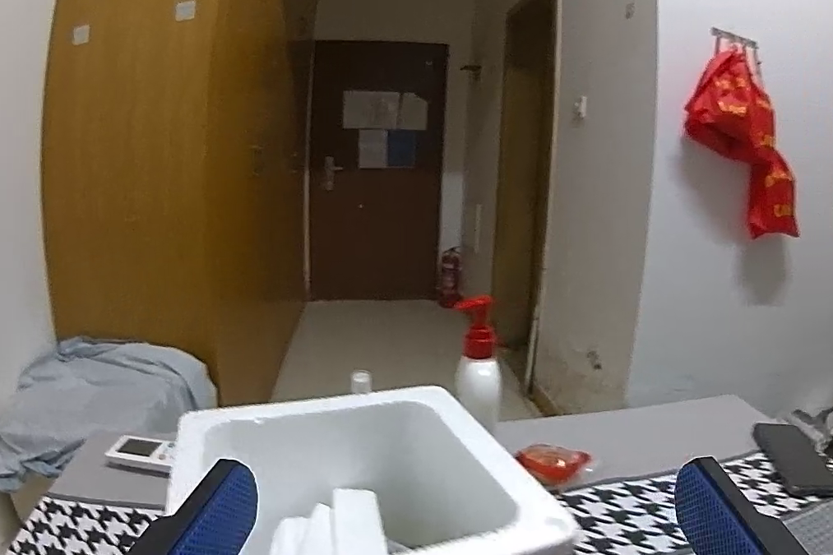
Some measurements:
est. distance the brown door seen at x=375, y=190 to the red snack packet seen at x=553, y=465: 139.8 in
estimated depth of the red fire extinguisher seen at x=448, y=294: 153.3 in
